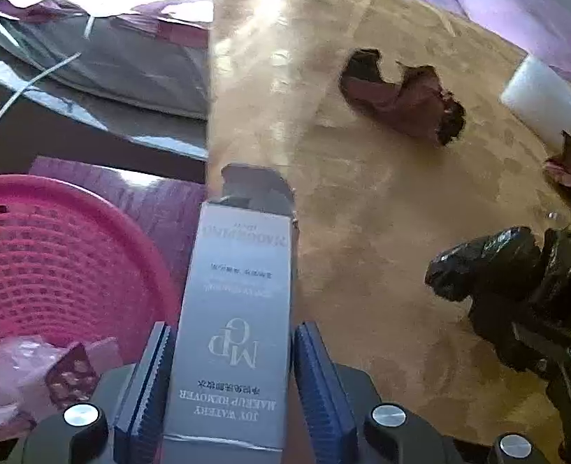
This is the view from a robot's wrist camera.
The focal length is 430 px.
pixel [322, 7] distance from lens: 0.330m
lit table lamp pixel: not in frame
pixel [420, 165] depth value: 0.236m
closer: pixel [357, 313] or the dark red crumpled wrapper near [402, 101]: pixel [357, 313]
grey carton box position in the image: [232, 367]
